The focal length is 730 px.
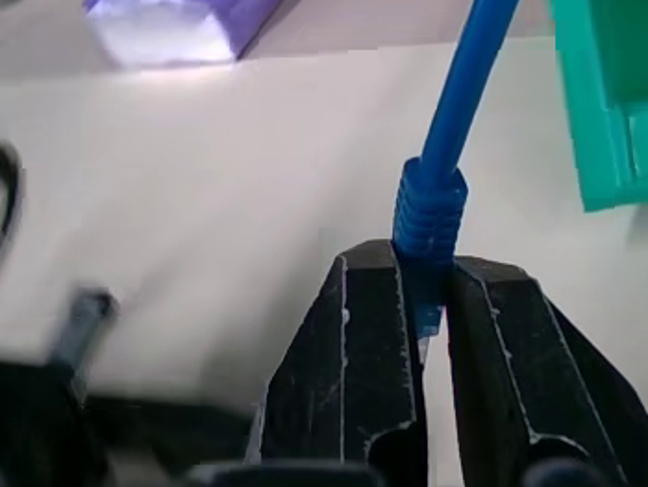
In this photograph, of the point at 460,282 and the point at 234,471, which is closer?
the point at 234,471

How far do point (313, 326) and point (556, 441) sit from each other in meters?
0.03

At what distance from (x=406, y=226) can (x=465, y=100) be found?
1.9 centimetres

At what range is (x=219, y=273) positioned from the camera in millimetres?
285

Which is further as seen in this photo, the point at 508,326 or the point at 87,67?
the point at 87,67

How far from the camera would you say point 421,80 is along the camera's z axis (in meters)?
0.32

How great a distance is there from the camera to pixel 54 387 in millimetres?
197

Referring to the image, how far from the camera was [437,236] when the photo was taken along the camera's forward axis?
3.71 inches

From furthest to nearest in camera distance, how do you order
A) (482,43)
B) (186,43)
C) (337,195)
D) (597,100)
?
(186,43)
(337,195)
(597,100)
(482,43)

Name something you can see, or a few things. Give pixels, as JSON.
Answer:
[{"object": "blue cable", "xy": [500, 19]}]

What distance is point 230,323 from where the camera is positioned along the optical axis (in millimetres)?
264

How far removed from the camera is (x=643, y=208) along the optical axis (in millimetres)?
221

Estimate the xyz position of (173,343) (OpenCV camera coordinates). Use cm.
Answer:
(-5.5, 3.6, 26.9)

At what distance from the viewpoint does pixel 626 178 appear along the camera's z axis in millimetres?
191

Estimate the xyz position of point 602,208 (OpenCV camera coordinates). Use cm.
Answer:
(7.6, -1.0, 19.6)

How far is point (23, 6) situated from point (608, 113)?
23.77 inches

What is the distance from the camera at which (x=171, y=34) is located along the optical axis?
0.39m

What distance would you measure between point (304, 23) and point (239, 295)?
18.9 centimetres
